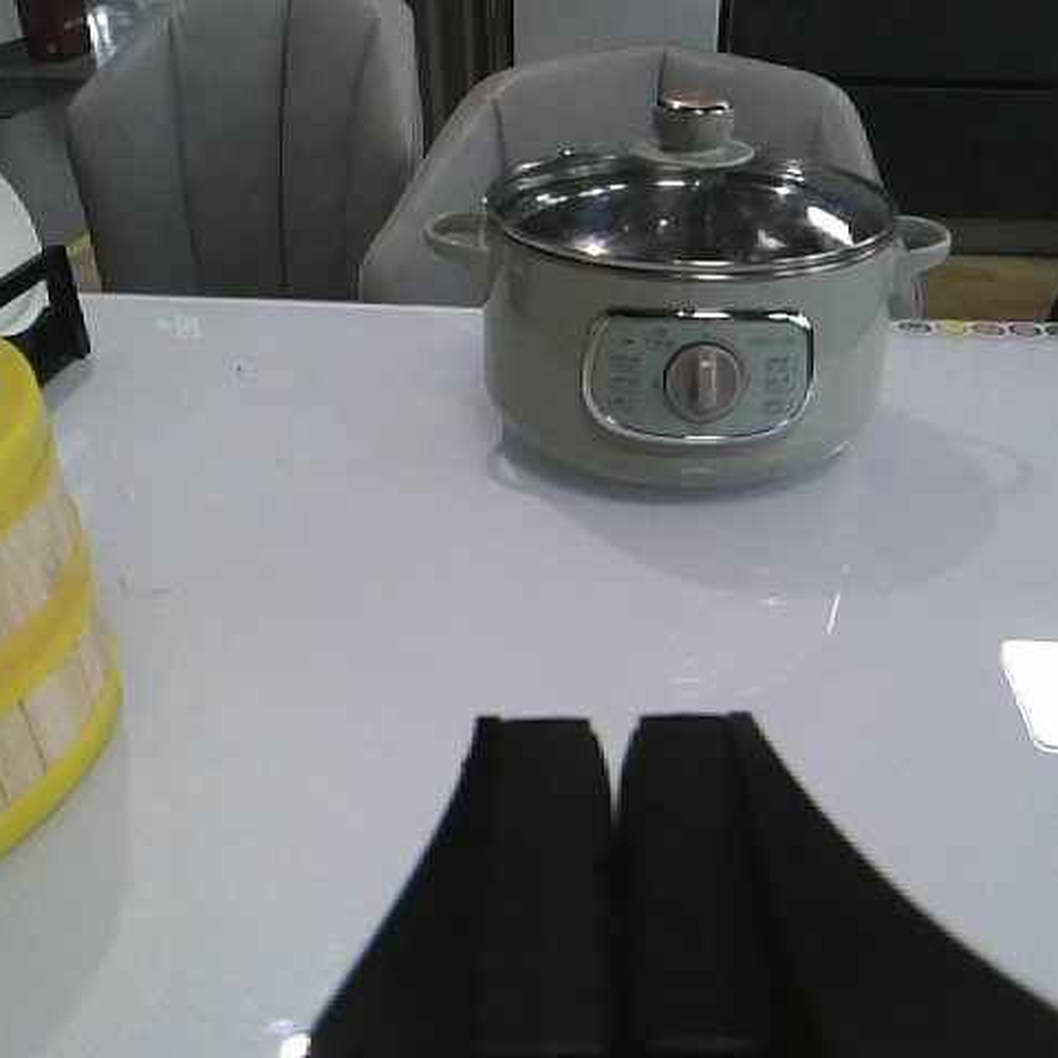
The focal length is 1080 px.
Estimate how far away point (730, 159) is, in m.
0.61
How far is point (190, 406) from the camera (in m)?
0.71
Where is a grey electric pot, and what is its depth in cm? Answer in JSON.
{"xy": [686, 318], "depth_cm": 54.5}
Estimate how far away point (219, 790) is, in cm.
42.9
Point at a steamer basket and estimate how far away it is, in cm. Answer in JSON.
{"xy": [9, 655], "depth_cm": 38.5}
